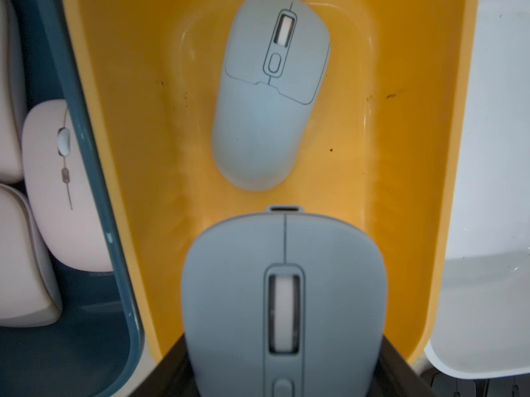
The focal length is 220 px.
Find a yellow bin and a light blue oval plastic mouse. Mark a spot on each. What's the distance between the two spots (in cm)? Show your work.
Yellow bin: at (371, 175), depth ≈ 16.7 cm
Light blue oval plastic mouse: at (279, 44), depth ≈ 11.5 cm
Gap across the image ≈ 9.0 cm
Depth gap = 16.7 - 11.5 = 5.2 cm
Straight-line distance = √(gap across the image² + depth gap²) = √(9.0² + 5.2²) = 10.4 cm
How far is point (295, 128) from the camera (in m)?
0.132
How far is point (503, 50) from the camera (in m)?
0.159
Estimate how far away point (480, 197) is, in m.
0.188
